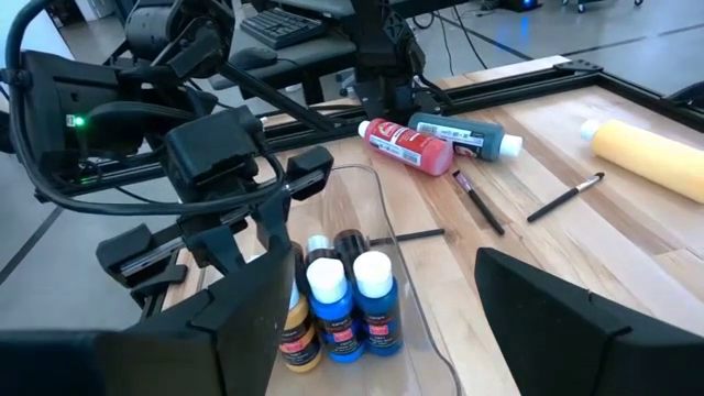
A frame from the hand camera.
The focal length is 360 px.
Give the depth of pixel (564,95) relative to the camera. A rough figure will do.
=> The camera is separated from pixel (564,95) by 64 centimetres.
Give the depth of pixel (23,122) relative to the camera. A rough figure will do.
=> The camera is separated from pixel (23,122) by 21 centimetres.
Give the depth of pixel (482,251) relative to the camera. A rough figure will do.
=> The camera is separated from pixel (482,251) by 10 centimetres.
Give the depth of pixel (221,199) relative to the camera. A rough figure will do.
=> The camera is separated from pixel (221,199) by 25 centimetres.
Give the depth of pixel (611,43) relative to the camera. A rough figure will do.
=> The camera is separated from pixel (611,43) by 306 centimetres.
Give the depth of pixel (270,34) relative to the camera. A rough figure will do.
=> The camera is separated from pixel (270,34) by 97 centimetres.
